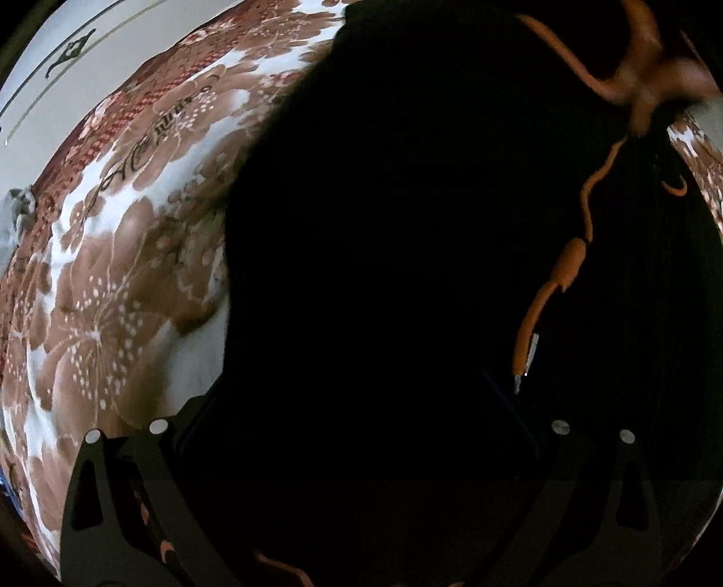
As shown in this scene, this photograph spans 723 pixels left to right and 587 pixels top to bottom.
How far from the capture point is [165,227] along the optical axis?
0.148m

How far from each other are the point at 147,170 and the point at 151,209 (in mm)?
61

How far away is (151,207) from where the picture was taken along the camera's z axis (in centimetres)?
15.7

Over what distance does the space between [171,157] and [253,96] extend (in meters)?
0.093

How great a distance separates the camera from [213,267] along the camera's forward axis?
13.5cm

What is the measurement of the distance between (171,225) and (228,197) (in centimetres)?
4.6

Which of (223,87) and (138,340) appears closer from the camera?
(138,340)

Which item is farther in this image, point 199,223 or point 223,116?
point 223,116

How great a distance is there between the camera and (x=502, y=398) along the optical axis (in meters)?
0.081

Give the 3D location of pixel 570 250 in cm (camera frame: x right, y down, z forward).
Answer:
(11.6, -2.2, 12.1)

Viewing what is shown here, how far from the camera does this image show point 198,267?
13.6 centimetres

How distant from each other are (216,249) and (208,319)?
0.133 feet

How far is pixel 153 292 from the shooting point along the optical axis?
0.423 ft

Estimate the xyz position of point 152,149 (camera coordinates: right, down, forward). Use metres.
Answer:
(-0.209, -0.141, 0.188)

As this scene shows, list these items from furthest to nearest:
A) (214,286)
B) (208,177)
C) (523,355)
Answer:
1. (208,177)
2. (214,286)
3. (523,355)

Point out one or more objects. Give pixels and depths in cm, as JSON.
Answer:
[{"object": "bed", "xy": [127, 271], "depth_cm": 13.6}]

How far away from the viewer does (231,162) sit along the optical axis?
0.532 ft

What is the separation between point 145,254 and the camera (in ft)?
0.461
